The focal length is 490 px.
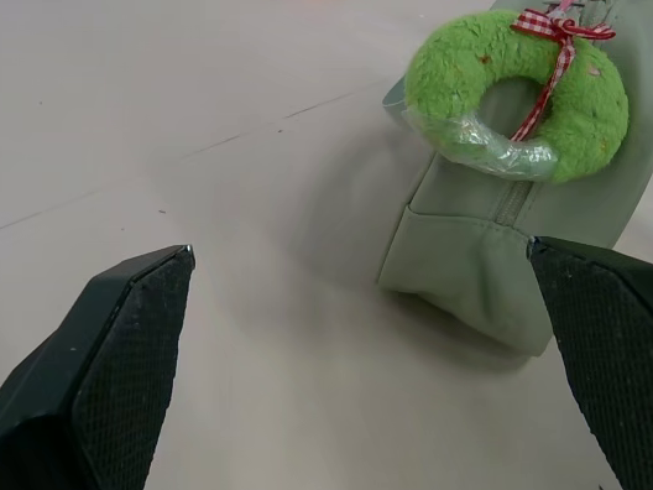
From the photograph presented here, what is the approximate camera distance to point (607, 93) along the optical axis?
0.571 ft

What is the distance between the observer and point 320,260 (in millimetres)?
279

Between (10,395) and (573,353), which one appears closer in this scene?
(10,395)

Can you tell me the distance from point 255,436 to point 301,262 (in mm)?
102

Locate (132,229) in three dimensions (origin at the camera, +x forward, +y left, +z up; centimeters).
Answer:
(28.2, 11.2, 0.9)

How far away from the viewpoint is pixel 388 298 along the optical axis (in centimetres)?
26.3

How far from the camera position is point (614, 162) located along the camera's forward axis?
19.1 centimetres

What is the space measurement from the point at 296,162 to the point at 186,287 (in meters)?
0.254

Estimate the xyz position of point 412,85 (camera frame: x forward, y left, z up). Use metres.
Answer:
(0.176, -0.031, 0.058)

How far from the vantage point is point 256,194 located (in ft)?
1.033

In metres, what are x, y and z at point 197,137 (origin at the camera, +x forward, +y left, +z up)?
(0.356, 0.095, 0.079)

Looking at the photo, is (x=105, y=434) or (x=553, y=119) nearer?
(x=105, y=434)

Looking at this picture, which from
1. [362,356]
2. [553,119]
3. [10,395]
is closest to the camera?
[10,395]

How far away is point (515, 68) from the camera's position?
6.96 inches

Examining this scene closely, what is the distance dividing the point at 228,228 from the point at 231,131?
0.107m

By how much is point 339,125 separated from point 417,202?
189 millimetres

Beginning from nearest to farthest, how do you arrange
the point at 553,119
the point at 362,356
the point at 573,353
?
the point at 573,353
the point at 553,119
the point at 362,356

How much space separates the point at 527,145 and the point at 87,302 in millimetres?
163

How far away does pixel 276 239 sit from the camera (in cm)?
28.7

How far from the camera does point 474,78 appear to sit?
0.173 meters

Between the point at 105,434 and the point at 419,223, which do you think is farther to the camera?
the point at 419,223

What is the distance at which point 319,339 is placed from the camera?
241 mm

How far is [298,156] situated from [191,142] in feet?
0.257
